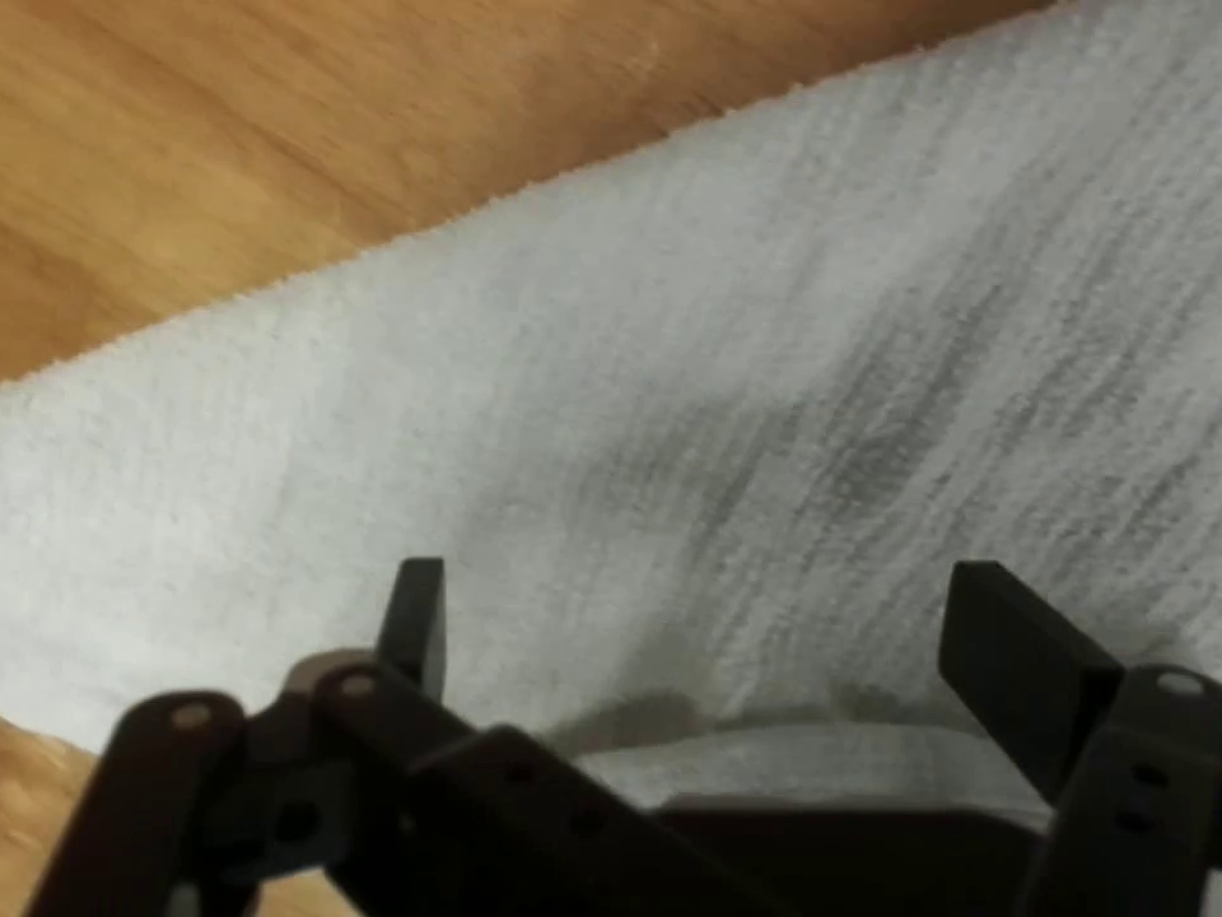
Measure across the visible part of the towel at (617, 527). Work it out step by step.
True size ≈ 13.3 cm
Edge pixels: (507, 197), (705, 791)
Size in pixels = sqrt((705 - 507)^2 + (791 - 197)^2) = 626 px
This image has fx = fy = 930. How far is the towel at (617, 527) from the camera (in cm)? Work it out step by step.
Distance from the camera = focal length * true size / size in pixels = 930 * 13.3 / 626 = 19.8 cm
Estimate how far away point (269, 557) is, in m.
0.22
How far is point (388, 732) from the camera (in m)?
0.10
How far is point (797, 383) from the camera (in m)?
0.19
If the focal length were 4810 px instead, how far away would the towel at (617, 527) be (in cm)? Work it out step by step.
Distance from the camera = focal length * true size / size in pixels = 4810 * 13.3 / 626 = 102.2 cm
